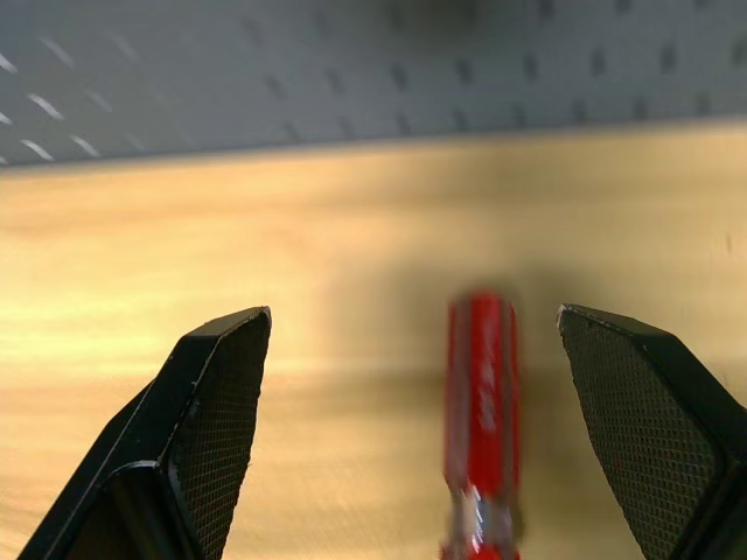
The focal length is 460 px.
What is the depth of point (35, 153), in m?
0.251
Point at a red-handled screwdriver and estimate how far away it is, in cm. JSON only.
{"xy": [481, 460], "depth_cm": 13.6}
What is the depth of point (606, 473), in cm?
8.3
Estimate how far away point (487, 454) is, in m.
0.136
